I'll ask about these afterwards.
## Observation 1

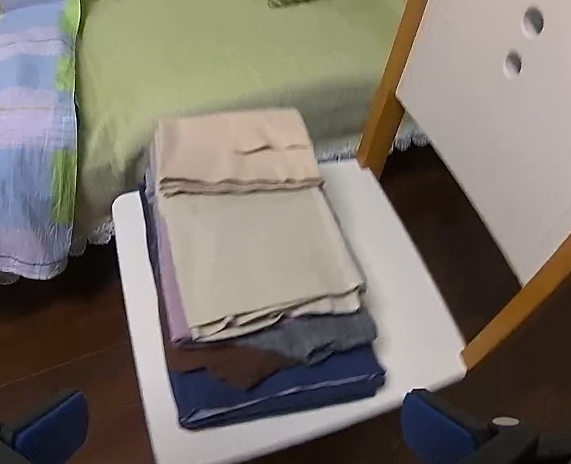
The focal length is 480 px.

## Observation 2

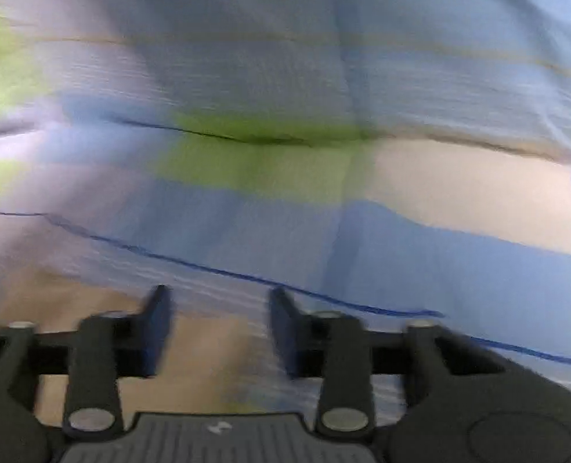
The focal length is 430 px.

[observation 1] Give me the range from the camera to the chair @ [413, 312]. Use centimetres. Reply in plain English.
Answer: About 55.2 centimeters.
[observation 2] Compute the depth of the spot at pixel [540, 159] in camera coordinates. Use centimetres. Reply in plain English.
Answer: Approximately 26.7 centimeters.
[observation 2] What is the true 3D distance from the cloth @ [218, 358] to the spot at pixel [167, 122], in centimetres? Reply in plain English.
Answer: The distance is about 21.3 centimeters.
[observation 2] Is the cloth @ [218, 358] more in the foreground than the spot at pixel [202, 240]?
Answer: yes
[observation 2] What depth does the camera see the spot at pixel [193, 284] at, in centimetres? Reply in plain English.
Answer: Estimated at 24.8 centimeters.
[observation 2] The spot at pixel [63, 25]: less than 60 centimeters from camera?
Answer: yes
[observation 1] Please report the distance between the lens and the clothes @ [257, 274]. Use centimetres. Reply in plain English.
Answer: Roughly 43.7 centimeters from the viewpoint.
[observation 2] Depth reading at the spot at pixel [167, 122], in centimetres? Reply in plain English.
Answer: It's roughly 34.3 centimeters from the lens.
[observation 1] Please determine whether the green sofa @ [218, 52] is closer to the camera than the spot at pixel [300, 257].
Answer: no
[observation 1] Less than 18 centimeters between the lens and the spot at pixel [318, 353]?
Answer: no
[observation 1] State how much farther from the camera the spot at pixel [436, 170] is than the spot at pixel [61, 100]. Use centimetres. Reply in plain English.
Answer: About 58.7 centimeters.
